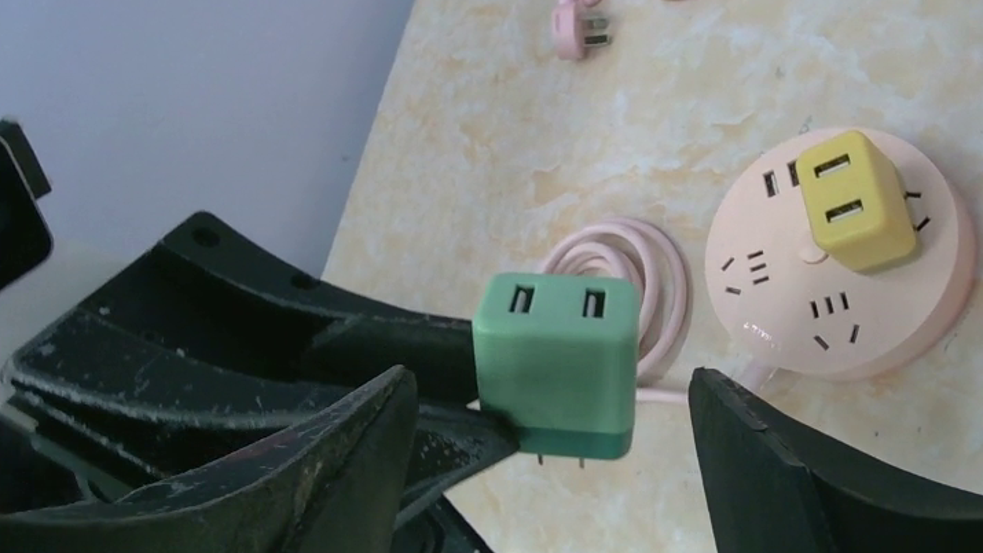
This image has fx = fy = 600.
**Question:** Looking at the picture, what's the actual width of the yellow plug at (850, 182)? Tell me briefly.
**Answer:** Looks like 3 centimetres.

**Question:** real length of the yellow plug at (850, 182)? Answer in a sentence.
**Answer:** I make the yellow plug at (850, 182) about 5 centimetres.

